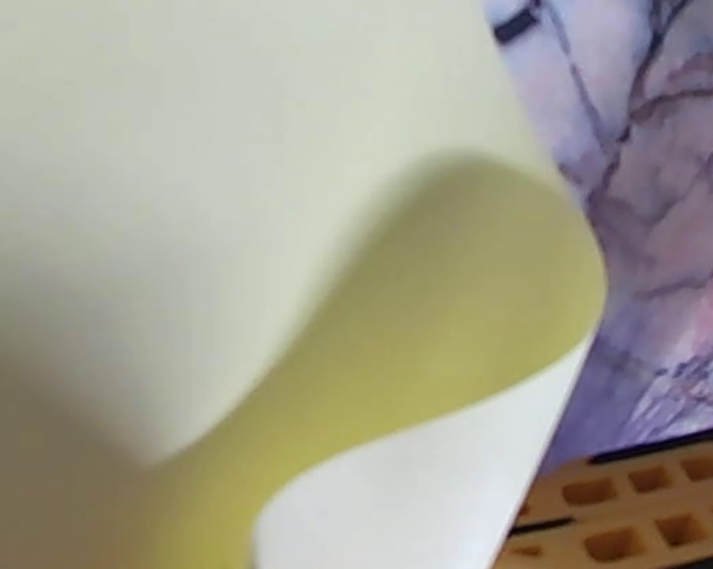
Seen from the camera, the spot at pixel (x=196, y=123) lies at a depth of 8.5 cm.
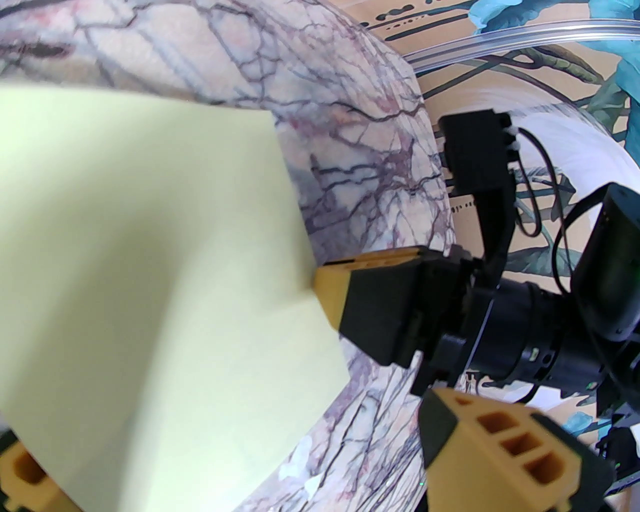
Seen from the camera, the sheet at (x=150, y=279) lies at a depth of 12.6 cm.
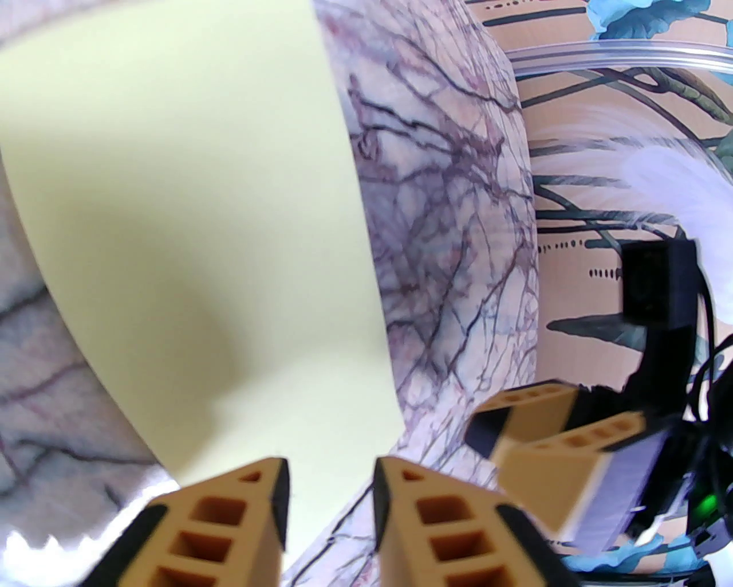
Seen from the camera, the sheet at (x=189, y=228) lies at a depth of 10.1 cm.
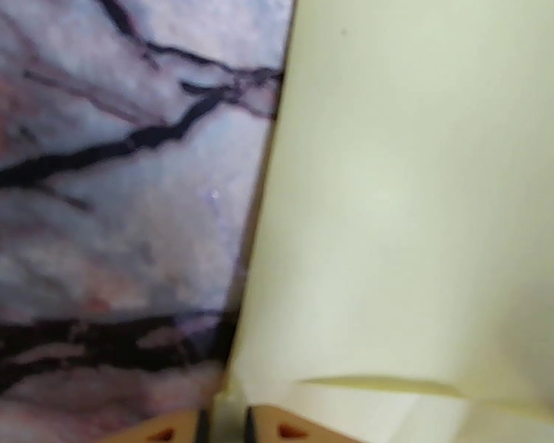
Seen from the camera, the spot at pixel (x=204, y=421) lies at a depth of 8.8 cm.
